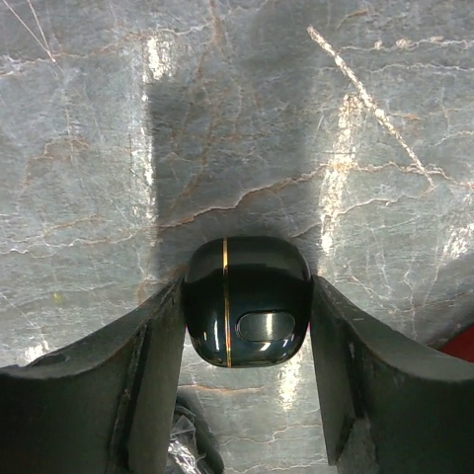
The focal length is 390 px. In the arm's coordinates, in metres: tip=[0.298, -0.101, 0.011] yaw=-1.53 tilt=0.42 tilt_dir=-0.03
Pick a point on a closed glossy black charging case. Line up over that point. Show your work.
Closed glossy black charging case: at (253, 282)
Going straight down, the gripper lands at: (248, 286)
Error right in the image ≈ 0.002 m
Error up in the image ≈ 0.014 m
Image right, in the arm's axes = (cos(yaw), sin(yaw)) = (cos(-1.53), sin(-1.53)) = (0.041, -0.999)
Image up, in the arm's axes = (-sin(yaw), cos(yaw)) = (0.999, 0.041)
Move = error right × image right + error up × image up = 0.002 × (0.041, -0.999) + 0.014 × (0.999, 0.041) = (0.014, -0.001) m
New position = tip + move = (0.298, -0.101) + (0.014, -0.001) = (0.312, -0.102) m
Length of the move = √(0.014² + (-0.001)²) = 0.014 m
Lined up to begin with (within 0.02 m)? 0.014 < 0.02, so yes
